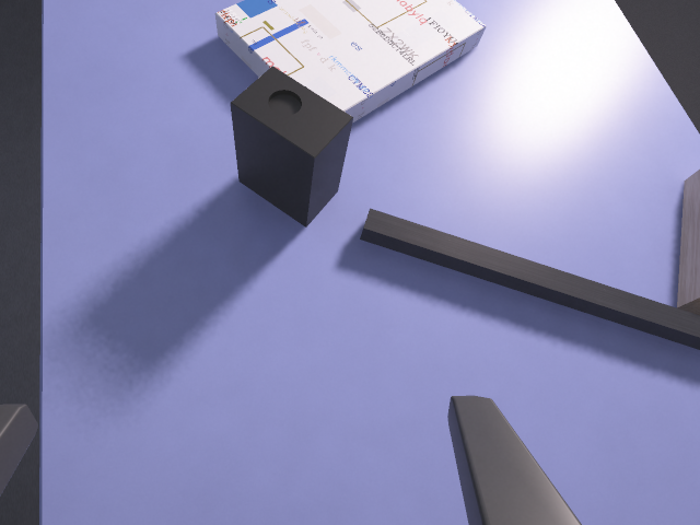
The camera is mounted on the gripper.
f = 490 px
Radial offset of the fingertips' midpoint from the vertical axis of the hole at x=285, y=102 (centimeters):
19
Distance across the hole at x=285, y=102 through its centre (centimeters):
2
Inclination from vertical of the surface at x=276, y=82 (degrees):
90
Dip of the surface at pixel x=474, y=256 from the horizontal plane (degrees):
1
